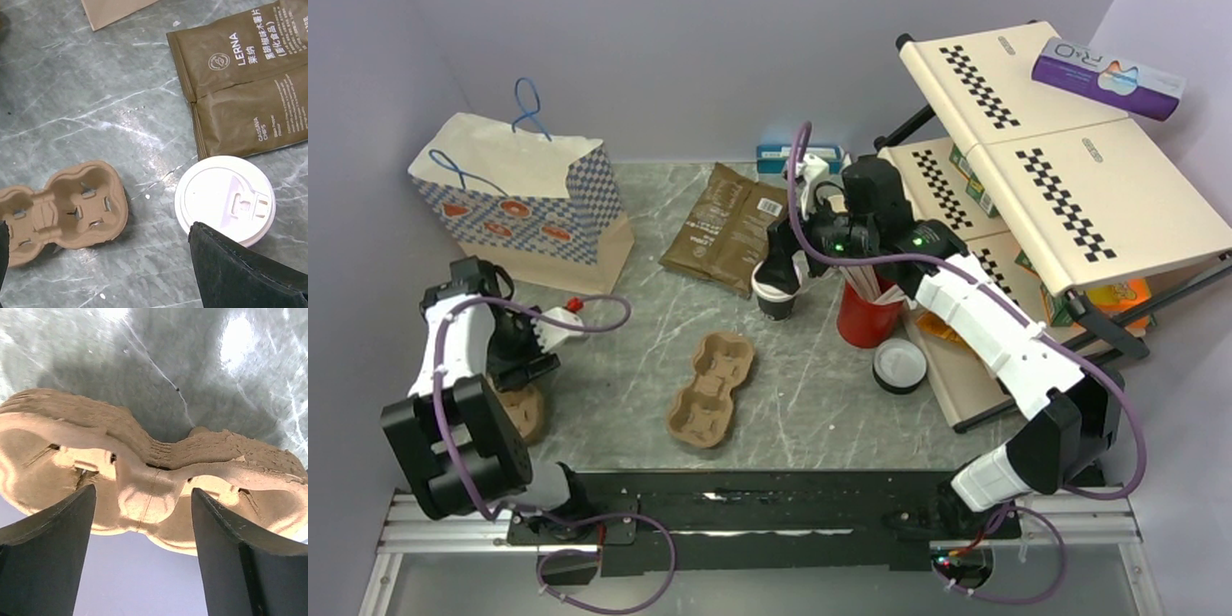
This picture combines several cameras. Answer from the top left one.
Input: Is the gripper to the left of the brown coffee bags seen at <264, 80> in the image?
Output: yes
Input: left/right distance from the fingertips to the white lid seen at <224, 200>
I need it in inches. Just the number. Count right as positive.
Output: 4.2
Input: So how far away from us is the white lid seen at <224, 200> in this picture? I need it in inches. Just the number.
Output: 11.1
